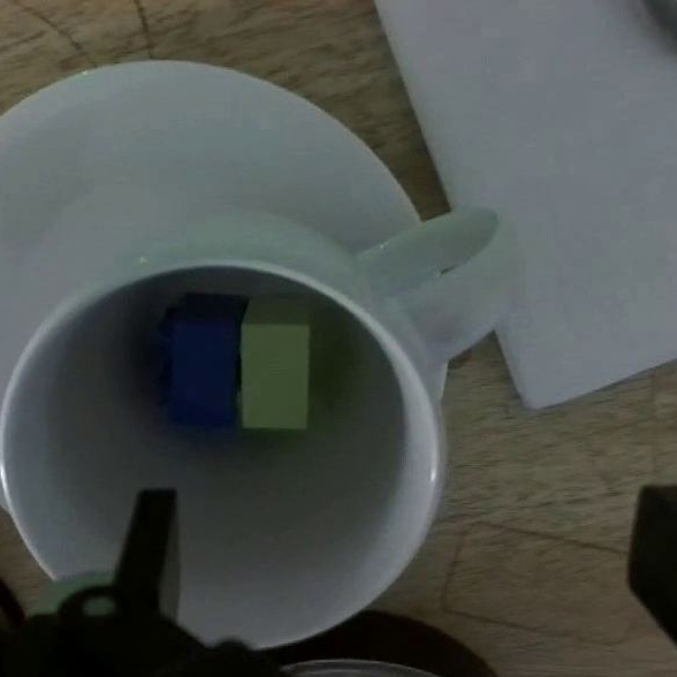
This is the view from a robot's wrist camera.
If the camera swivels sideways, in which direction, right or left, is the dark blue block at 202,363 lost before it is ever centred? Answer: right
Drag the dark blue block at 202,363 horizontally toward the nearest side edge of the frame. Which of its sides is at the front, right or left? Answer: left
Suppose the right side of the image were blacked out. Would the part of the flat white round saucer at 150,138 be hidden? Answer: no
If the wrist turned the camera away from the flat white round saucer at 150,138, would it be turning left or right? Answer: right
